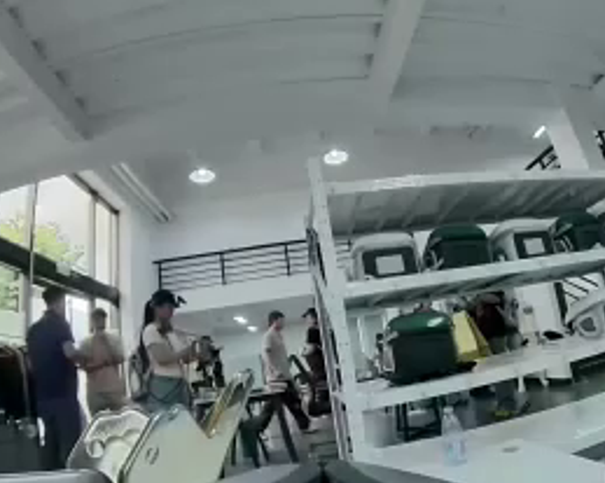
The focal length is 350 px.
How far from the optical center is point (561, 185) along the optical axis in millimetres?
1559

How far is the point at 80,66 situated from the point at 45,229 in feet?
12.608

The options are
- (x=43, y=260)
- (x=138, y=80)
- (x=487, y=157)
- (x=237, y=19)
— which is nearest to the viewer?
(x=237, y=19)

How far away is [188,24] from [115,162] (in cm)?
105.1

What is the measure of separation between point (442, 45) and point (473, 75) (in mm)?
408

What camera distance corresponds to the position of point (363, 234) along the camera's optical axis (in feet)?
6.605

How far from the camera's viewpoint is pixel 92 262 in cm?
567.5

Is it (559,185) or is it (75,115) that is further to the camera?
(75,115)

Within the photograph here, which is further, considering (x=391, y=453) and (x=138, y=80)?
(x=138, y=80)

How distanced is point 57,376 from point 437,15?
12.105ft

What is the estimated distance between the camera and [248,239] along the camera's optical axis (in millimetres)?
6674

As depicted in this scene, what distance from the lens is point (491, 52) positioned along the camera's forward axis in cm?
201.4

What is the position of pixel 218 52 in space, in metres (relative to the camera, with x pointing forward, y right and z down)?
(1.887, -0.474, -1.064)

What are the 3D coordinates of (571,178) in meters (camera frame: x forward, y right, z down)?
(1.483, 1.316, -0.349)

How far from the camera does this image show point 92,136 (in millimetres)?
2103

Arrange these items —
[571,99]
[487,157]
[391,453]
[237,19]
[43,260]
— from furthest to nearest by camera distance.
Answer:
[487,157]
[43,260]
[571,99]
[237,19]
[391,453]

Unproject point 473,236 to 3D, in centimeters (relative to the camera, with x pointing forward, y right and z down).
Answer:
(150.8, 77.4, -3.4)

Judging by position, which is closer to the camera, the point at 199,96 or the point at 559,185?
the point at 559,185

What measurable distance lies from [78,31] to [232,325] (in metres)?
5.664

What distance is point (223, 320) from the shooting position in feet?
21.566

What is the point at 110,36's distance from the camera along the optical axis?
162.9 centimetres

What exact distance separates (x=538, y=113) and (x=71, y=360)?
13.703 feet

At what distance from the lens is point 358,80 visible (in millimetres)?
2206
